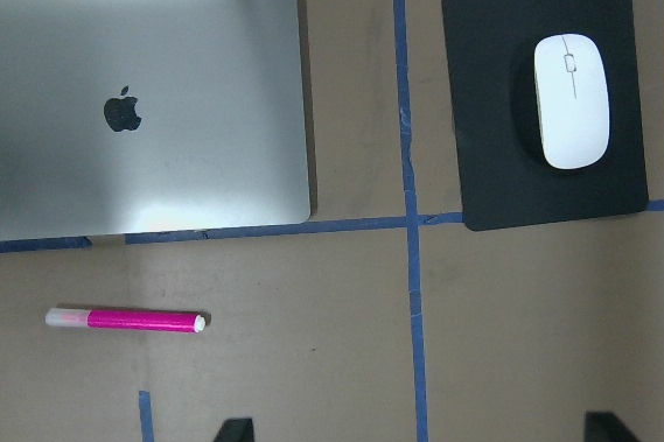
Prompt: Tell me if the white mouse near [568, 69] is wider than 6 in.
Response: nope

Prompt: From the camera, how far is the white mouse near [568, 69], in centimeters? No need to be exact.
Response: 44 cm

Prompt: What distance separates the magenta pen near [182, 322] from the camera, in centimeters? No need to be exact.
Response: 46 cm

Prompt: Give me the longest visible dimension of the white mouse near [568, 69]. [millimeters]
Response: 110 mm

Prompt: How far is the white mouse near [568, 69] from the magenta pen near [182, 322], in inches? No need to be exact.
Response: 15 in

